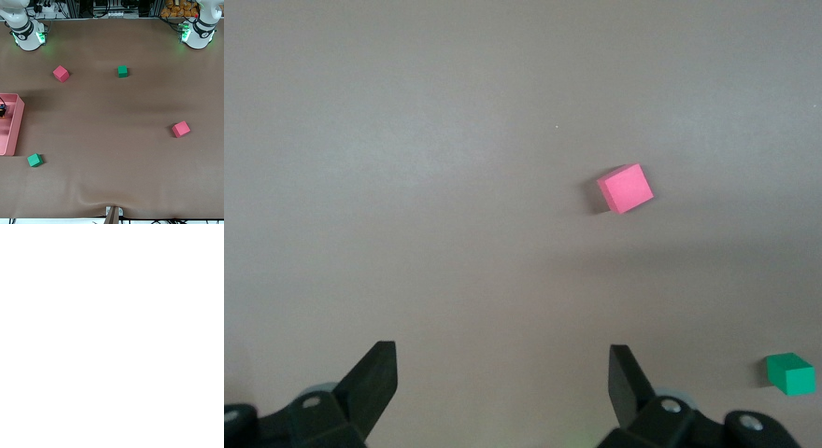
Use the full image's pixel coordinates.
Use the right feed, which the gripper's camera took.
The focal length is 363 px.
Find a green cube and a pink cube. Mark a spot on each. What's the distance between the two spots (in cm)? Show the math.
Green cube: at (791, 373), depth ≈ 62.7 cm
Pink cube: at (626, 187), depth ≈ 56.5 cm
Gap across the image ≈ 44.1 cm
Depth gap = 62.7 - 56.5 = 6.2 cm
Distance = √(gap across the image² + depth gap²) = √(44.1² + 6.2²) = 44.5 cm
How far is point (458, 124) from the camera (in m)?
0.608
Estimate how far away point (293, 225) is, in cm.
63.6
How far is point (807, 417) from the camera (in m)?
0.693
